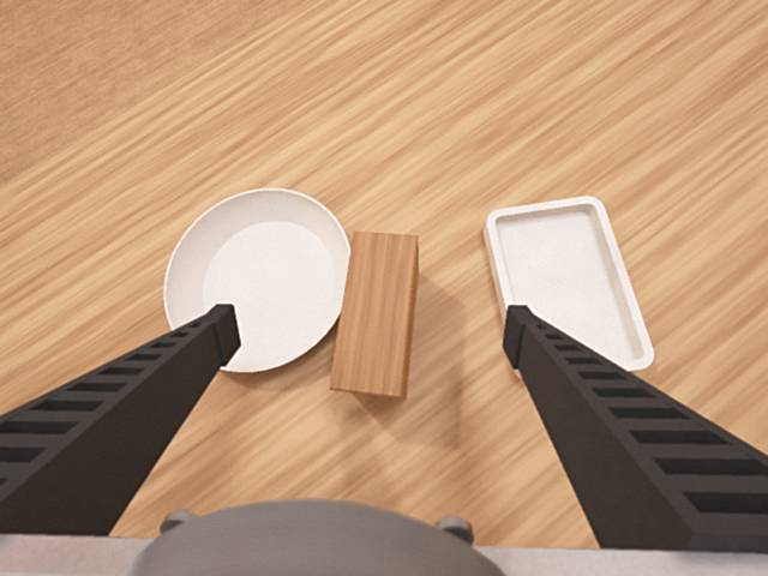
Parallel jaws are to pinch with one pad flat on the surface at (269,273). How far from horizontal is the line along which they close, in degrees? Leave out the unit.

90

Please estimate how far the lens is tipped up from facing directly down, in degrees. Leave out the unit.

18

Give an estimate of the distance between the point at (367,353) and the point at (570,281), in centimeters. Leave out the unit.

12

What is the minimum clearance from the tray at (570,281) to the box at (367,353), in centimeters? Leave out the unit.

4

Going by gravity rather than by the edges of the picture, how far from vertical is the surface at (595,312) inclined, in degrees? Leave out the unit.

90

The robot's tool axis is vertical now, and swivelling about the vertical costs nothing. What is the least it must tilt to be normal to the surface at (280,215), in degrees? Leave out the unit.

42

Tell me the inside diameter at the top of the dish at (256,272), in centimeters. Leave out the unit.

10

